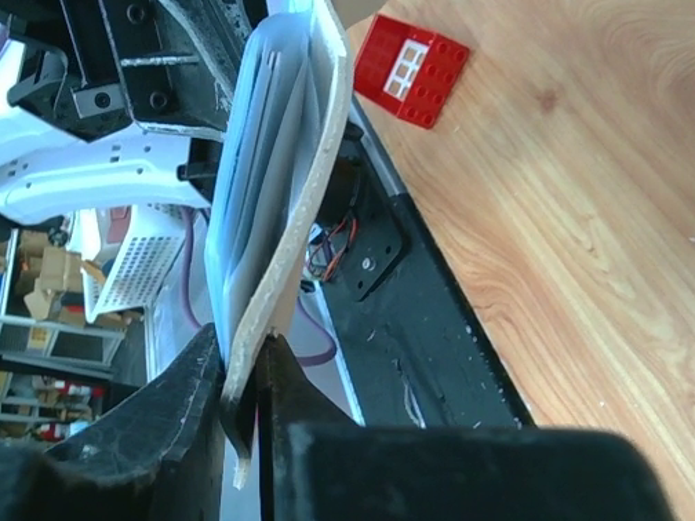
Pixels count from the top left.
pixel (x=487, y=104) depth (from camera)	16.3 in
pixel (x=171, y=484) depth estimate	2.5 in
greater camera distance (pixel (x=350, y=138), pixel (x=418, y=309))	pixel (x=350, y=138)
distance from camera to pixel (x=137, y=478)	1.9 in
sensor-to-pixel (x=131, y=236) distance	31.9 in
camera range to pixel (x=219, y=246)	4.4 in
